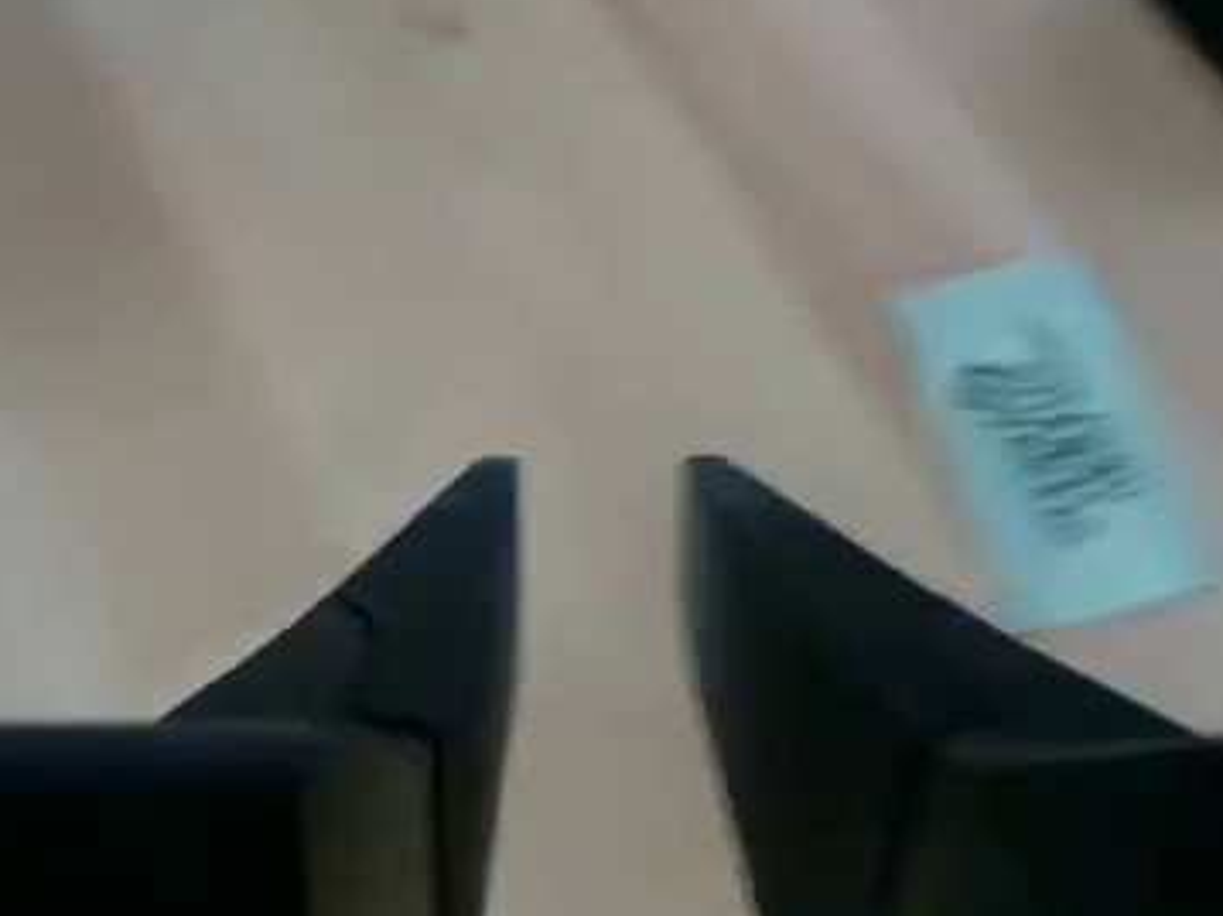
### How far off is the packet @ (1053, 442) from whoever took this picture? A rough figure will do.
around 19 cm

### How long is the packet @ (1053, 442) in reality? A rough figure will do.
around 6 cm

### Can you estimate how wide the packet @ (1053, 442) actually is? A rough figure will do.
around 4 cm

